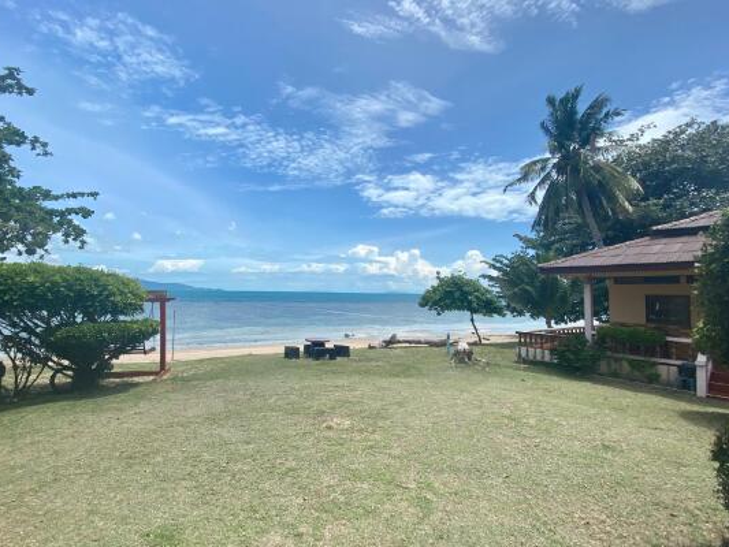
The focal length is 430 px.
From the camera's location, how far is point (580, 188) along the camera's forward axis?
81.3 ft

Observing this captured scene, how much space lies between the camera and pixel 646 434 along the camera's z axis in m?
7.40

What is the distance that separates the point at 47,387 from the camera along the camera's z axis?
12468 millimetres

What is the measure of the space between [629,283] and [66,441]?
57.5 ft

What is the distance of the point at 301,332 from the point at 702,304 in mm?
45485

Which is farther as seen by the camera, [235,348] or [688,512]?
[235,348]

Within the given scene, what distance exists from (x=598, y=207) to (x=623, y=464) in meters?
22.6

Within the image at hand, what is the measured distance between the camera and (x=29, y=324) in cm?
1093

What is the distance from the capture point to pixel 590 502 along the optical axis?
4.83 m

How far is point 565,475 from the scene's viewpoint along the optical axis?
5.52 metres

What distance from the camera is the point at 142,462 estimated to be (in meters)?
5.90

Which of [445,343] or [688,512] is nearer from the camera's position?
[688,512]

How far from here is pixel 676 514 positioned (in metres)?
4.62

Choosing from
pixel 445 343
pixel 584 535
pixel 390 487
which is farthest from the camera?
pixel 445 343

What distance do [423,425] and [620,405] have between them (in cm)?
492

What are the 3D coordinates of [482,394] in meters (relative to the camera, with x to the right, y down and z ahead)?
(2.67, 2.78, 10.14)

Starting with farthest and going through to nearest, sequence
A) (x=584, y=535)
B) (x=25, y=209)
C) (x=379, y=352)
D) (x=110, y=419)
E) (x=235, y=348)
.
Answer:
(x=235, y=348), (x=379, y=352), (x=25, y=209), (x=110, y=419), (x=584, y=535)

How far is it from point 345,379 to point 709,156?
23.8m

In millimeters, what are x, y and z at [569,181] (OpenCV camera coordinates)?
(11457, -5188, 25159)

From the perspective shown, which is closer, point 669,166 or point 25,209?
point 25,209

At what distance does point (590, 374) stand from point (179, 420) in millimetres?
12009

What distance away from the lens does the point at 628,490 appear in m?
5.15

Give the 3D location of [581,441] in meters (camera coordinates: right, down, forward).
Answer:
(3.31, 2.57, 6.86)
